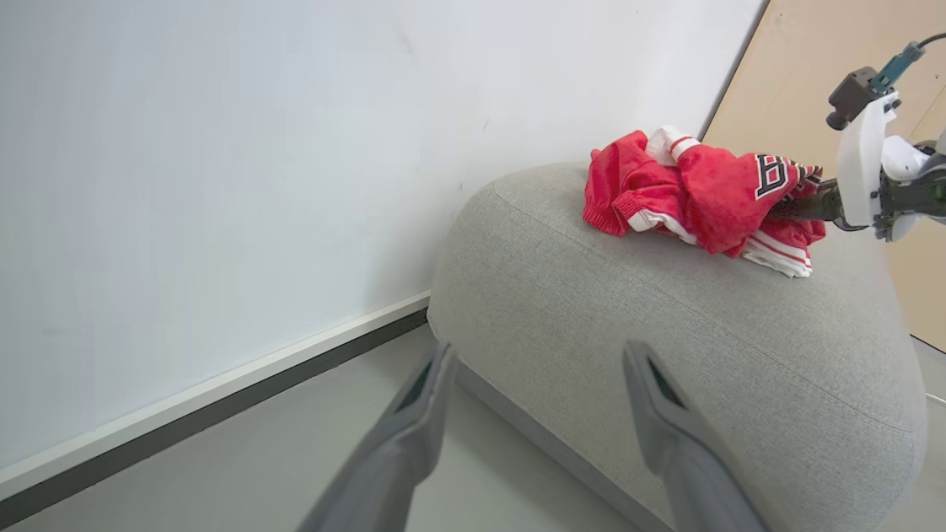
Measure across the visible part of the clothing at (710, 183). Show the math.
Actual size ≈ 9.4 cm
Endpoints: (697, 245), (718, 148)
Apparent size = √((718 − 697)² + (245 − 148)²) = 99 px
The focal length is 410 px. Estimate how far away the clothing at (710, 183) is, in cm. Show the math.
Distance from the camera = focal length × actual size / apparent size = 410 × 9.4 / 99 = 38.9 cm
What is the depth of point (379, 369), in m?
0.644
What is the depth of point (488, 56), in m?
0.538
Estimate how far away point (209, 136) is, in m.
0.337
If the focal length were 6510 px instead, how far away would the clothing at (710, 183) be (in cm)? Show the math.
Distance from the camera = focal length × actual size / apparent size = 6510 × 9.4 / 99 = 618.1 cm
